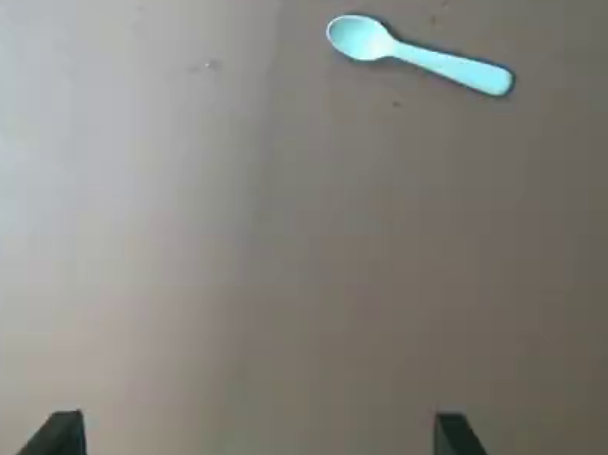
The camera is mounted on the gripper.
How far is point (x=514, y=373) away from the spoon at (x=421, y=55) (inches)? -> ~12.7 in
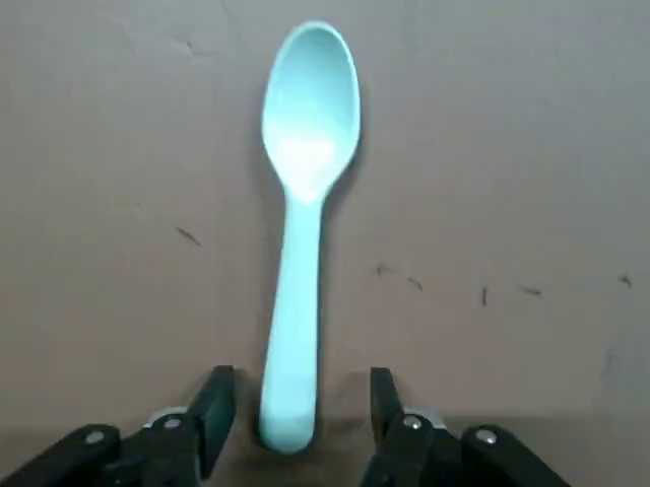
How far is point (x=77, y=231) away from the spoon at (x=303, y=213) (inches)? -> ~3.4 in
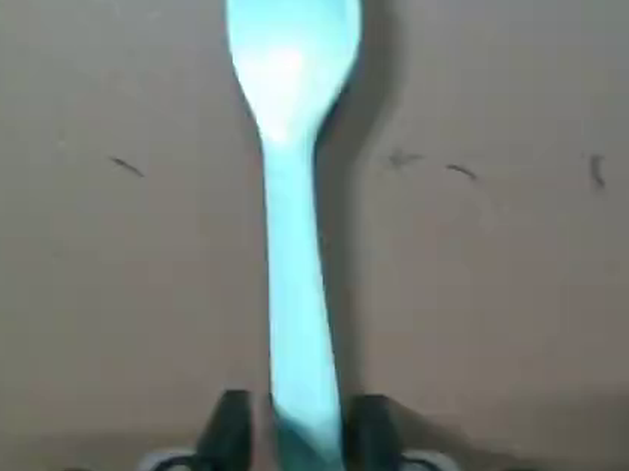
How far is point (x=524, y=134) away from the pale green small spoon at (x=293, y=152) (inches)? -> ~1.9 in
